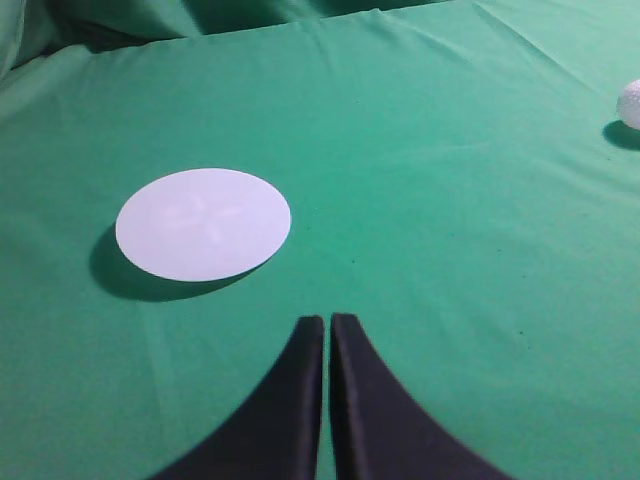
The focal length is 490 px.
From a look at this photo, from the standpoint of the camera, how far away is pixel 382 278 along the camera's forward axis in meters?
0.301

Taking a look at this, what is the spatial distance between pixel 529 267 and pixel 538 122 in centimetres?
17.8

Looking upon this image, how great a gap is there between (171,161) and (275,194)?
11.3 cm

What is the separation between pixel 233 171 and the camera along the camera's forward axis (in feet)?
1.266

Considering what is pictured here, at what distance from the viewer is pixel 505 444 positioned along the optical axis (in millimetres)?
220

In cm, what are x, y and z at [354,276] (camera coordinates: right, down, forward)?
(2.1, 3.3, 30.3)

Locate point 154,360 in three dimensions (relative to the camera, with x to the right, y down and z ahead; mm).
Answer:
(-89, 74, 267)

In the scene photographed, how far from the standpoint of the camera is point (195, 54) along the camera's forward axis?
608 mm

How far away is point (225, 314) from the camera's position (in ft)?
0.945

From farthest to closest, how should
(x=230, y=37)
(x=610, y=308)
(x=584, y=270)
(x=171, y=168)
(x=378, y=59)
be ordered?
(x=230, y=37) > (x=378, y=59) > (x=171, y=168) > (x=584, y=270) > (x=610, y=308)

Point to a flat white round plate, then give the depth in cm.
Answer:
[202, 222], 34.2 cm

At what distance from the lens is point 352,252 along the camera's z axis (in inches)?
12.59

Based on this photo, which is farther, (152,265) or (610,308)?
(152,265)

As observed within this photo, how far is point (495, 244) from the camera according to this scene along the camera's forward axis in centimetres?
31.5

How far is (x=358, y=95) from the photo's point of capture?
0.490 meters

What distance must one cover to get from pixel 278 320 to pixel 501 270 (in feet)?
0.450

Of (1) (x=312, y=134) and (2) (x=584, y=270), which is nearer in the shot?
(2) (x=584, y=270)

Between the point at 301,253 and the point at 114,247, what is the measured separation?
13.0 centimetres
